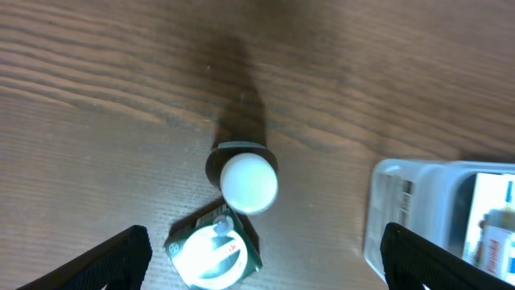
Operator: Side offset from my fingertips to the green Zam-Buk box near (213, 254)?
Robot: About 1.5in to the left, I think.
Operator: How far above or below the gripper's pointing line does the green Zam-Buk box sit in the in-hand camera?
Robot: Moving 4.3in down aligns it.
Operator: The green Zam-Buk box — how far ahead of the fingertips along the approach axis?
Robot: Something like 3.5in.
